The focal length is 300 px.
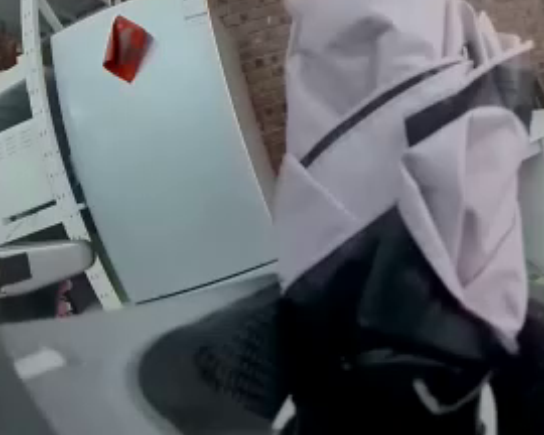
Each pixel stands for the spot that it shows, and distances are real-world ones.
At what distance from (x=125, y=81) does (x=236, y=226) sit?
0.500m

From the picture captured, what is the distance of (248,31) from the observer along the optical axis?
127.9cm

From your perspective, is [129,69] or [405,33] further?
[129,69]

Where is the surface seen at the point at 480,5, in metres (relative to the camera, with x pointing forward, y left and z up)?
(1.090, -1.058, 1.125)

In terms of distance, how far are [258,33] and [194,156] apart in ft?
2.596

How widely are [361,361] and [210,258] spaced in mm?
871

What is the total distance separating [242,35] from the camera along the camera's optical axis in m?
1.287

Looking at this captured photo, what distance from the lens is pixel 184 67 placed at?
79.7 cm

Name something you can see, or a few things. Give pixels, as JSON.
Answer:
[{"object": "umbrella", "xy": [397, 200]}]

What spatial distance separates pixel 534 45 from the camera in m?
1.109

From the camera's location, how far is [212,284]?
953 millimetres

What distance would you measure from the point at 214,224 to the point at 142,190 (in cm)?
22.3

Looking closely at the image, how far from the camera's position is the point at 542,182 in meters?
0.882

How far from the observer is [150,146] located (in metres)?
0.862

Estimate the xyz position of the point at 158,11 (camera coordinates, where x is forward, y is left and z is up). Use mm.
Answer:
(758, 359, 532)

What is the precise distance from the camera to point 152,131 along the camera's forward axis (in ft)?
2.794

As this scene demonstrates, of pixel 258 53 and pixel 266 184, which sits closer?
pixel 266 184

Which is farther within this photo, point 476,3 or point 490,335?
point 476,3
